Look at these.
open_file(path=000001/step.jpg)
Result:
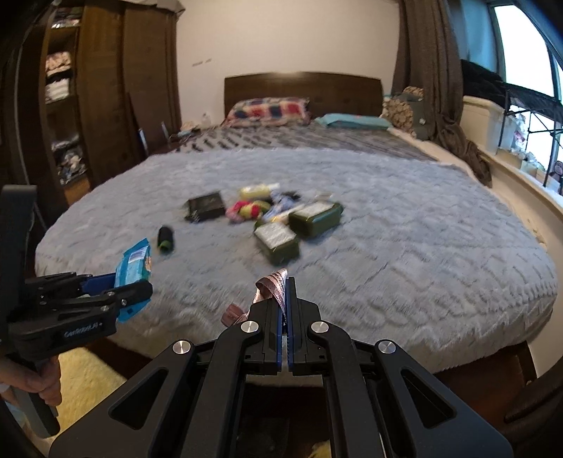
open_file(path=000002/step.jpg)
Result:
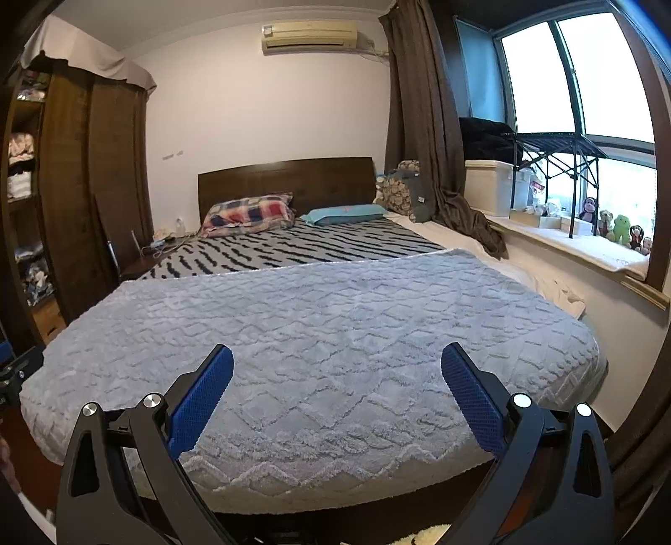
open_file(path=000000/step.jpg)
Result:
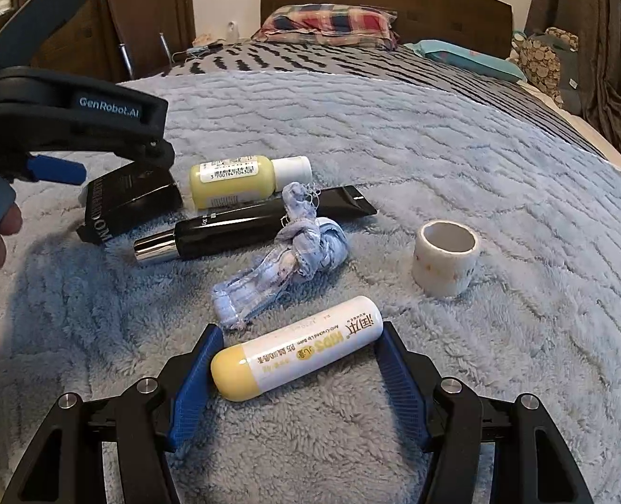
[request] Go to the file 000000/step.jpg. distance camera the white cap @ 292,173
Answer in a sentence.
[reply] The depth of the white cap @ 292,173 is 185 mm.
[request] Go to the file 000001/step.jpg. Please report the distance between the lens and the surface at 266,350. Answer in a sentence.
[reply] From the lens, the surface at 266,350 is about 69 mm away.
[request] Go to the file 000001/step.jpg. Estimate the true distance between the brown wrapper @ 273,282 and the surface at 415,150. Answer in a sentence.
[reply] The surface at 415,150 lies at a distance from the brown wrapper @ 273,282 of about 1212 mm.
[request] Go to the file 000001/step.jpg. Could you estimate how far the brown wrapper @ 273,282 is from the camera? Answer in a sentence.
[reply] The camera is separated from the brown wrapper @ 273,282 by 116 mm.
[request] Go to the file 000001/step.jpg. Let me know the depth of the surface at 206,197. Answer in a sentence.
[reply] Seen from the camera, the surface at 206,197 lies at a depth of 413 mm.
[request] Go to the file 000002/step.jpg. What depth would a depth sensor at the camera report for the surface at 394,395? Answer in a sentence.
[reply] The surface at 394,395 is at a depth of 340 mm.
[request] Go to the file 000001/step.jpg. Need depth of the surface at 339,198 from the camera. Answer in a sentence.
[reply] The scene depth at the surface at 339,198 is 426 mm.
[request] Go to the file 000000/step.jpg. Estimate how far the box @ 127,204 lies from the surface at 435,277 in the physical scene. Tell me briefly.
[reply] Straight-line distance, the surface at 435,277 to the box @ 127,204: 184 mm.
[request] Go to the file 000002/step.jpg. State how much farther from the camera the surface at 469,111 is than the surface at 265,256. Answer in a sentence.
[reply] With the surface at 265,256 set to zero depth, the surface at 469,111 sits at 275 mm.
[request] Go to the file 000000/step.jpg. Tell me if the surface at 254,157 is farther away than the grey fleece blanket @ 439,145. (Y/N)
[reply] N
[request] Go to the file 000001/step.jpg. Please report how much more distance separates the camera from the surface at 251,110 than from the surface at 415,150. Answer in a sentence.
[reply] Taking the surface at 415,150 as the reference, the surface at 251,110 is farther away by 519 mm.
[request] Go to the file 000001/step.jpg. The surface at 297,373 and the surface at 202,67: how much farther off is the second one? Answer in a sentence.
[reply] How much farther the surface at 202,67 is than the surface at 297,373 from the camera: 1530 mm.
